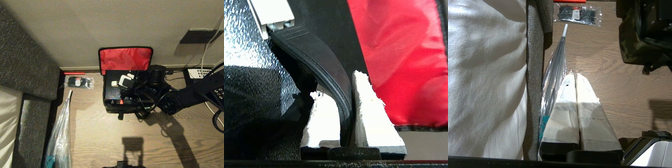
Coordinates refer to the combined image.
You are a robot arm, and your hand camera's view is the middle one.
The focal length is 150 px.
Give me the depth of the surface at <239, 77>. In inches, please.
4.5 in
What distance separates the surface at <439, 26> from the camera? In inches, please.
8.9 in
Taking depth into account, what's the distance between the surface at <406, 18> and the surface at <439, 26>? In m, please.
0.049 m
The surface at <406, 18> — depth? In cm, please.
24.4 cm
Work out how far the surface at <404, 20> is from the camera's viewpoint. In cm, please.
24.6 cm
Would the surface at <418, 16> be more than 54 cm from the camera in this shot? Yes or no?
no
